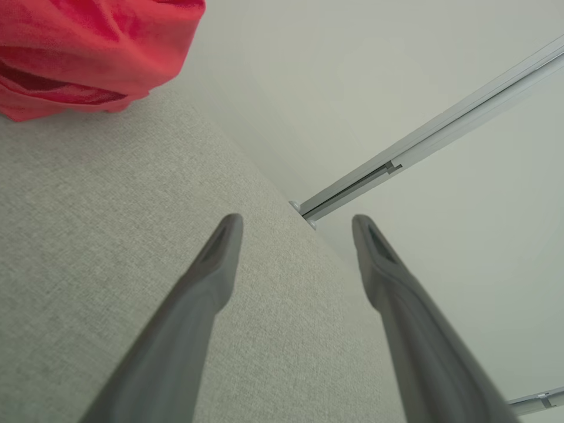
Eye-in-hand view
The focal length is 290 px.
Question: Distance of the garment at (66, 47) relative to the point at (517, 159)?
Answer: about 75.5 cm

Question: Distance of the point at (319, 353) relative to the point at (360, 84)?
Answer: about 50.3 cm

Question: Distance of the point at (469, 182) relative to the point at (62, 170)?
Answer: about 71.4 cm

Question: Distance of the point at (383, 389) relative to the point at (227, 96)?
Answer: about 60.0 cm

